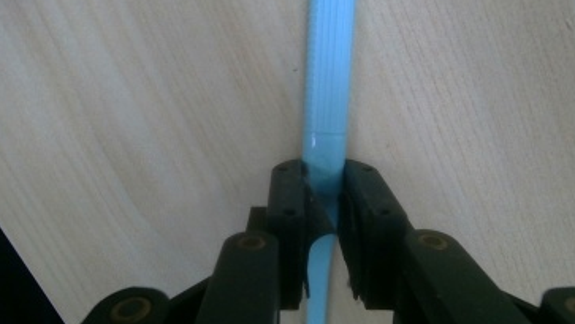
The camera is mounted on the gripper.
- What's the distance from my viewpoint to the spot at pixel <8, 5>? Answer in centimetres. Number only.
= 10.0
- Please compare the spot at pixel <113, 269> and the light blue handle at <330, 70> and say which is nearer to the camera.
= light blue handle at <330, 70>
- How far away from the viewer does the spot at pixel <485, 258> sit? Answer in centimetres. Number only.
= 11.1
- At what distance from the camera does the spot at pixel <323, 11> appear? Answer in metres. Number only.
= 0.082
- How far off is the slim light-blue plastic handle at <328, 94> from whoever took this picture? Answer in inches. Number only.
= 3.5
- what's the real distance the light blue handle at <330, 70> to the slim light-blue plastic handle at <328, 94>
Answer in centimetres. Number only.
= 0.6
